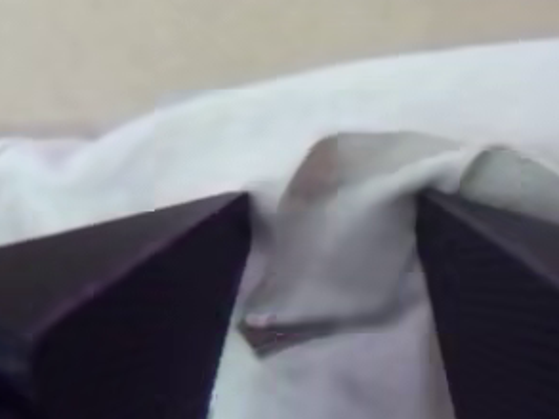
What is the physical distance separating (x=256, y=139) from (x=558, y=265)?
0.259ft

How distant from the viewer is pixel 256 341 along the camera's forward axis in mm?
136

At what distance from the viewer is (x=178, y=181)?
0.14m

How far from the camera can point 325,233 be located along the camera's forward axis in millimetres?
126

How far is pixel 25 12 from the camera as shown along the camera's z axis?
0.538ft

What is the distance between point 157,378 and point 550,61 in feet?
0.32

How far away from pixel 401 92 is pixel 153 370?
0.257 ft

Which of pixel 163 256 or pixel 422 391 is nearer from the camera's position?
pixel 163 256

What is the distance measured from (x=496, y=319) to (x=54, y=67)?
0.13 m

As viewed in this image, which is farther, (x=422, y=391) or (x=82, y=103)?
(x=82, y=103)

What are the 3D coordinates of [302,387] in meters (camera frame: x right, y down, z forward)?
(0.004, 0.038, 0.134)

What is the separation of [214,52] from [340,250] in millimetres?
56

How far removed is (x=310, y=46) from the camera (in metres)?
0.14

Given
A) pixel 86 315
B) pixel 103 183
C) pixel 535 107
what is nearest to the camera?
pixel 86 315

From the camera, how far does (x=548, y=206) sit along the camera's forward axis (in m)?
0.12

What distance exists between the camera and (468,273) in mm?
88

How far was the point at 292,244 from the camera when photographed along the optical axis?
0.13 meters

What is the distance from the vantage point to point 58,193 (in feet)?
0.47

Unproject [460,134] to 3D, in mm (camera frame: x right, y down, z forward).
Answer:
(35, -14, 123)

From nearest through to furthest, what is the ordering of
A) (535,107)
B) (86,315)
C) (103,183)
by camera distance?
(86,315) → (535,107) → (103,183)

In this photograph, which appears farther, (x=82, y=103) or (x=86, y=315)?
(x=82, y=103)

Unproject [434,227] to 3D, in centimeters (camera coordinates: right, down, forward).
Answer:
(2.5, 0.3, 10.5)
